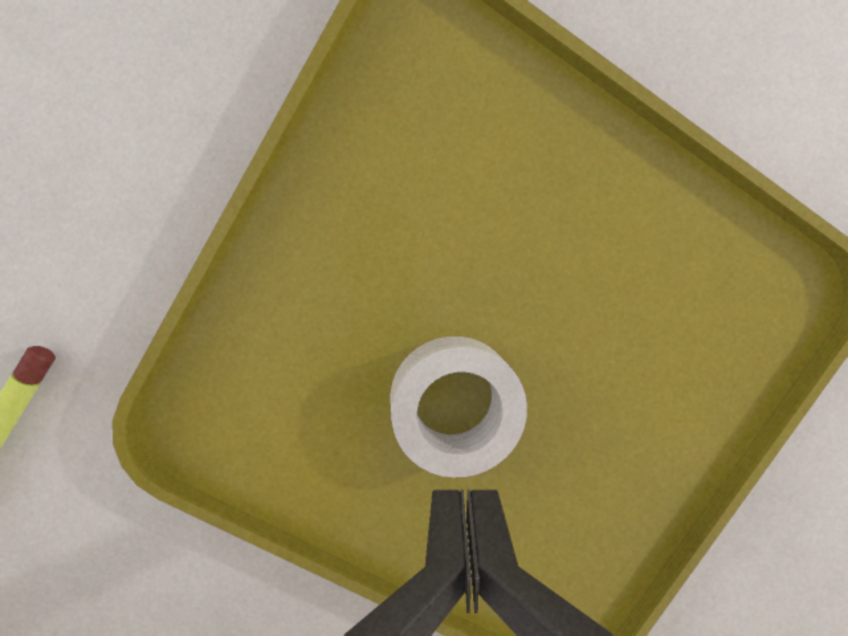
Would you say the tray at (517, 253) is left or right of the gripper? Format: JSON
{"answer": "right"}
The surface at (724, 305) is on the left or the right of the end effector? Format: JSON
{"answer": "right"}
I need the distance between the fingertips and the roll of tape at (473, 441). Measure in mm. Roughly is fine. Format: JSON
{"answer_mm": 45}
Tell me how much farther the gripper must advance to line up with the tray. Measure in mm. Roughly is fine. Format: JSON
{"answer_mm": 72}
